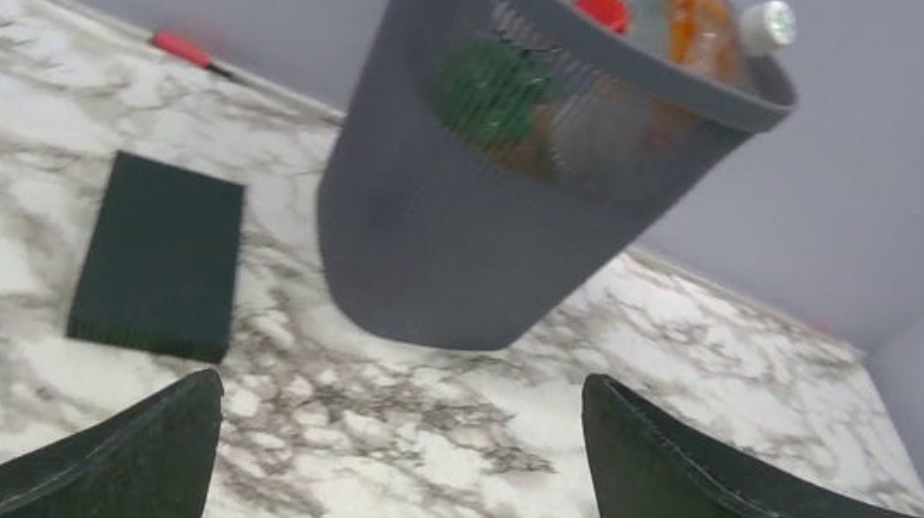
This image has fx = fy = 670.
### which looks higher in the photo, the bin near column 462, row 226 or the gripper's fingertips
the bin near column 462, row 226

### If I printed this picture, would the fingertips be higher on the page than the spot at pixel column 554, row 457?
yes

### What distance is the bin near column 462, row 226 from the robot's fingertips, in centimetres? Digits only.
31.0

